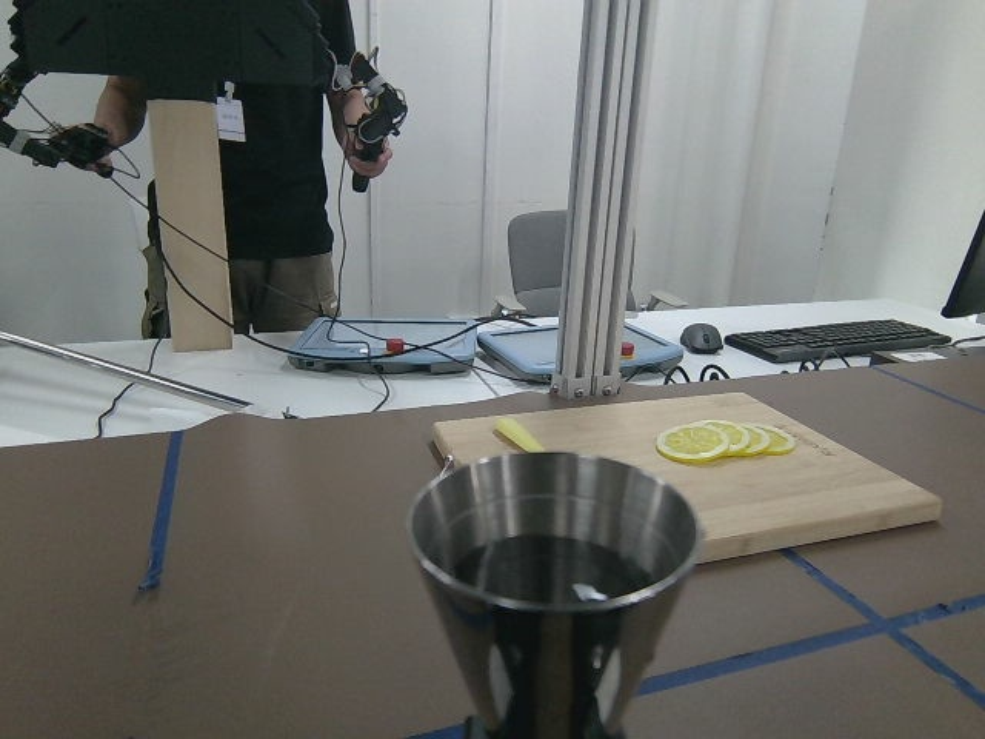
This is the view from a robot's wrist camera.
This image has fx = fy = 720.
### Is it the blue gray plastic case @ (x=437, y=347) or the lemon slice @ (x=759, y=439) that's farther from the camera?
The blue gray plastic case is the more distant one.

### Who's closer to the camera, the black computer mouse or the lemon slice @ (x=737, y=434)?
The lemon slice is in front.

